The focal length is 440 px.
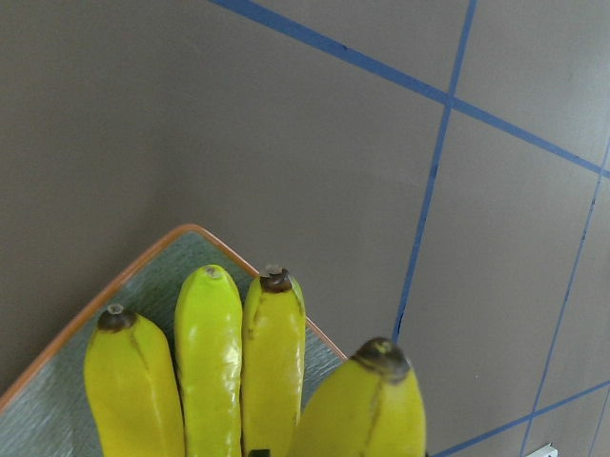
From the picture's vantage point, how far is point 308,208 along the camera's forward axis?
337mm

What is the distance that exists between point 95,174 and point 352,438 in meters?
0.196

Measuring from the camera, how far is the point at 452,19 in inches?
15.15

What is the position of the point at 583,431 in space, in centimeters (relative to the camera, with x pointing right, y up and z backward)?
(57.8, -41.9, -91.1)

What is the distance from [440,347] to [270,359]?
323 mm

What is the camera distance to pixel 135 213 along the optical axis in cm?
25.9

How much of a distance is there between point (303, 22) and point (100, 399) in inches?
10.00

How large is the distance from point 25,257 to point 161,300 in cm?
7.8

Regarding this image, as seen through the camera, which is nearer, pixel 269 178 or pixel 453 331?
pixel 269 178

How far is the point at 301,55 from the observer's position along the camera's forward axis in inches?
11.88

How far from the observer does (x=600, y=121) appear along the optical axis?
61.7cm

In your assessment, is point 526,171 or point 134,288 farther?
point 526,171

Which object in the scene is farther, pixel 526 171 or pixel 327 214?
pixel 526 171

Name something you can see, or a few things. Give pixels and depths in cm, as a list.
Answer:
- plate [153,287]: 21.4 cm
- held banana [372,410]: 12.0 cm

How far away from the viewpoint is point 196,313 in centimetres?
20.5

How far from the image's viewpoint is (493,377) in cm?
59.2

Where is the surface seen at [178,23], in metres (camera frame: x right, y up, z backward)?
(-0.071, 0.117, -0.249)

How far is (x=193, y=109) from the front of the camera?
0.871ft
